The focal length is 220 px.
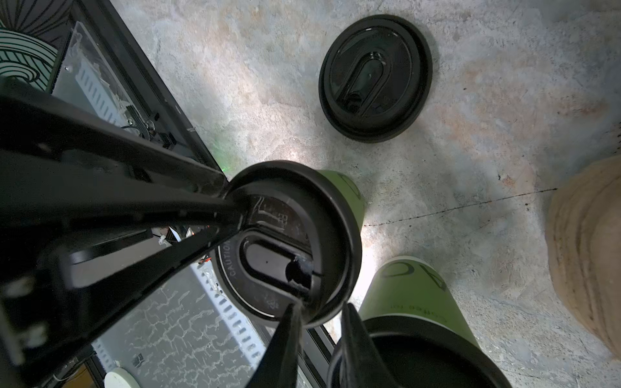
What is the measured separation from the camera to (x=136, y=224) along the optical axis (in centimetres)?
6.7

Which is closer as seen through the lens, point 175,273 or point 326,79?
point 175,273

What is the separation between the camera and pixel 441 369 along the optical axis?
0.090m

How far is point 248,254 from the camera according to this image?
0.112 m

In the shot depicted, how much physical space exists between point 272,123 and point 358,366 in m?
0.210

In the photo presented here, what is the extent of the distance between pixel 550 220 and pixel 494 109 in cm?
8.2

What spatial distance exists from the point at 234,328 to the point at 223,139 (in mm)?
230

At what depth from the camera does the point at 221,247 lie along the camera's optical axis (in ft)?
0.389

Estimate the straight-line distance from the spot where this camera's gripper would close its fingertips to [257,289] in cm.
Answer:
3.6

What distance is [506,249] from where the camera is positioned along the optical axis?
0.574 feet

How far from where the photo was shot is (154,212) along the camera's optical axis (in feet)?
0.231

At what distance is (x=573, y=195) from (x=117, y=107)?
1.559 ft

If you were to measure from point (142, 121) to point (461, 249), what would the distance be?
38.4cm

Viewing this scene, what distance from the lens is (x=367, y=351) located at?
0.072 m

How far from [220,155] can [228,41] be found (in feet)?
0.379

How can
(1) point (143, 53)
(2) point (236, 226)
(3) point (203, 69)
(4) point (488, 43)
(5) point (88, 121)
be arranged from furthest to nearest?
(1) point (143, 53) → (3) point (203, 69) → (4) point (488, 43) → (2) point (236, 226) → (5) point (88, 121)

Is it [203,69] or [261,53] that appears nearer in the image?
[261,53]

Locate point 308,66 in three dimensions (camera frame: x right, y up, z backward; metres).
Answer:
(-0.010, 0.112, -0.208)

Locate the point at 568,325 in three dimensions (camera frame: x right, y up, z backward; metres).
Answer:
(0.192, -0.097, -0.168)

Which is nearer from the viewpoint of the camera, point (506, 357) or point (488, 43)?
point (488, 43)

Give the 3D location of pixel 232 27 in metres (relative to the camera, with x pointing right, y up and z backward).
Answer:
(-0.092, 0.162, -0.231)

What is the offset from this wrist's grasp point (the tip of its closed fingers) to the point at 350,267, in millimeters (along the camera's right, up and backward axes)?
(16, 17, -9)

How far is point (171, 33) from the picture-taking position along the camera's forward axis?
0.259 m

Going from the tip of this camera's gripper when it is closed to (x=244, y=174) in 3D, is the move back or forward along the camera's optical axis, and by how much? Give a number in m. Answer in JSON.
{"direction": "forward", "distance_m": 0.024}

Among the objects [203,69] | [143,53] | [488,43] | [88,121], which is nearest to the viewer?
[88,121]

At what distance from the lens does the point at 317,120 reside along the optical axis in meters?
0.213

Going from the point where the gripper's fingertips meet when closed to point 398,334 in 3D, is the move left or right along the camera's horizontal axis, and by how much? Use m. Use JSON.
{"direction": "right", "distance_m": 0.037}
